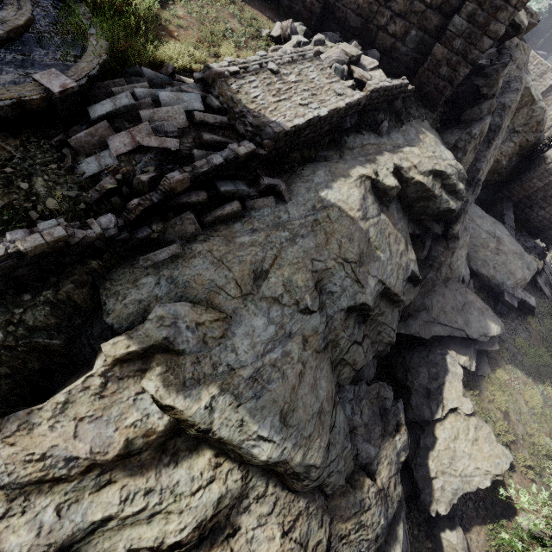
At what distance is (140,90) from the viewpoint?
4828mm

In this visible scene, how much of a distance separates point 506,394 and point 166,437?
15.9 m

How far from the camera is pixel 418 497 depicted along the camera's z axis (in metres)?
8.12

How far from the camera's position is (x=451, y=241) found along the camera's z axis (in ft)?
33.4

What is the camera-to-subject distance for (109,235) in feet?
12.2

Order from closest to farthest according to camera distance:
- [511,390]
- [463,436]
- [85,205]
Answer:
[85,205] → [463,436] → [511,390]

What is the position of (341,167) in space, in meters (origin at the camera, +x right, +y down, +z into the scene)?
(1.58, -2.62, 6.68)

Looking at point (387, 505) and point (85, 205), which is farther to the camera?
point (387, 505)

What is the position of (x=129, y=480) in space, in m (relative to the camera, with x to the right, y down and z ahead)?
(-1.82, 2.55, 3.44)

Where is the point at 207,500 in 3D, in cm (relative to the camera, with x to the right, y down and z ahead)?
(-93, 305, 374)

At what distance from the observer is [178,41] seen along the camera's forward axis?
21.3 feet

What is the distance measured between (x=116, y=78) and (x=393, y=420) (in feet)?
30.9

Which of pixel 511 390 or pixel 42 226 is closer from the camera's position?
pixel 42 226

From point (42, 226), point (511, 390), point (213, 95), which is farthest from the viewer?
point (511, 390)

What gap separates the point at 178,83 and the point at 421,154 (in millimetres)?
6806

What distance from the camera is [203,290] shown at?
4168 mm

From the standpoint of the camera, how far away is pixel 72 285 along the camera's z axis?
3.58 m

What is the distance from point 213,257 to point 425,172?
6841 millimetres

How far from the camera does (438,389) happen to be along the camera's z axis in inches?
382

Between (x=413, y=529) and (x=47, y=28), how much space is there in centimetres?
1550

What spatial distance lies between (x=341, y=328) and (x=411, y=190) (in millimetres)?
5121

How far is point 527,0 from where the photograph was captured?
704cm

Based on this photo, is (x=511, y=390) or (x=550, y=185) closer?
(x=511, y=390)
